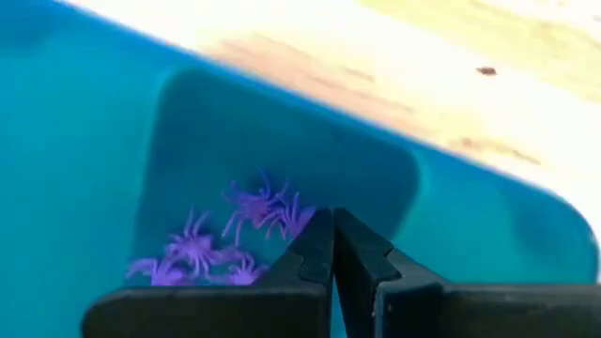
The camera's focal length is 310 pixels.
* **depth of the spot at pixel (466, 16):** 100 mm
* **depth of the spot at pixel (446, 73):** 106 mm
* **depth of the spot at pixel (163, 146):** 122 mm
